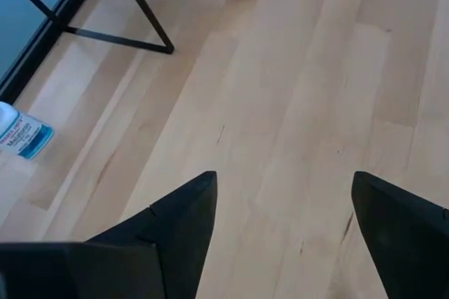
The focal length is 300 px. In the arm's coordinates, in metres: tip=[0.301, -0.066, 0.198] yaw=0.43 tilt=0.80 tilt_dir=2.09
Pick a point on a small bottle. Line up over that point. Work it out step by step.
Small bottle: pixel (1, 126)
Spot straight below the gripper: (288, 246)
Gap right in the image ≈ -0.318 m
Gap up in the image ≈ 0.125 m
Image right, in the arm's axes = (cos(yaw), sin(yaw)) = (cos(0.43), sin(0.43)) = (0.909, 0.417)
Image up, in the arm's axes = (-sin(yaw), cos(yaw)) = (-0.417, 0.909)
Move = gap right × image right + gap up × image up = -0.318 × (0.909, 0.417) + 0.125 × (-0.417, 0.909) = (-0.341, -0.019) m
Goal = tip + move = (0.301, -0.066) + (-0.341, -0.019) = (-0.040, -0.085) m
Length of the move = √((-0.341)² + (-0.019)²) = 0.342 m
Lined up before the move (within 0.02 m)? 0.342 ≥ 0.02, so no
